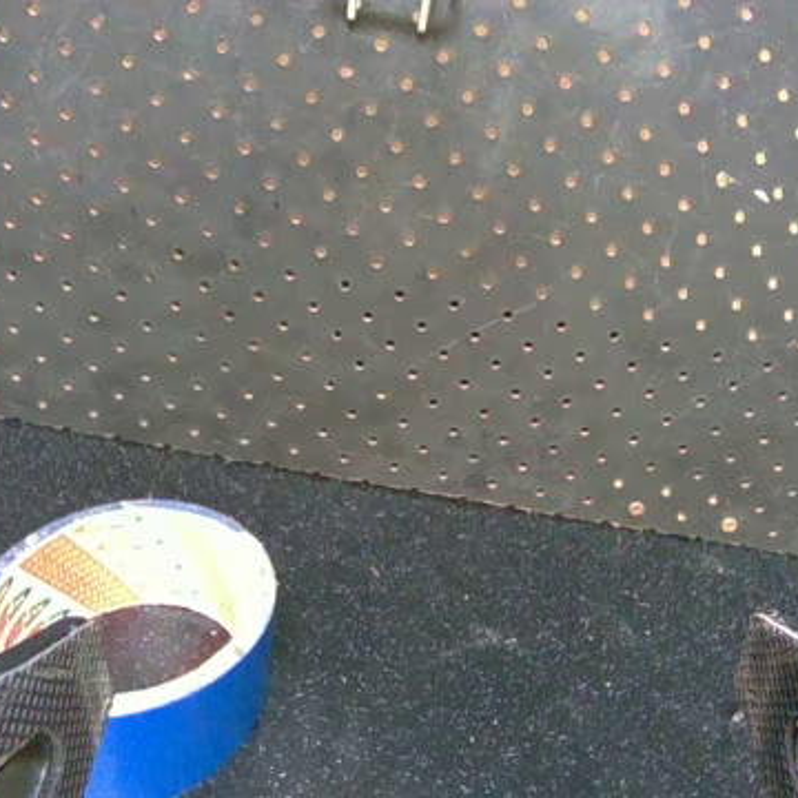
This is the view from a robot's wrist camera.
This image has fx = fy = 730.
Input: Horizontally in the image, which side of the gripper is the tape roll at <151, 550> on?
Output: left
Input: Getting the pegboard at <663, 267> to the tape roll at <151, 550> means moving it which way on screen, right or left?
Output: left
Input: If the tape roll at <151, 550> were slid to the pegboard at <663, 267>, which way would it move in the image, down or up?
Output: up
Input: Moving forward 20 cm, would the gripper's fingertips stop short of the pegboard at <663, 267>? (Y/N)
Output: Y
Input: fingertips past the tape roll at <151, 550> after moving the gripper 6.3 cm forward? (Y/N)
Output: N
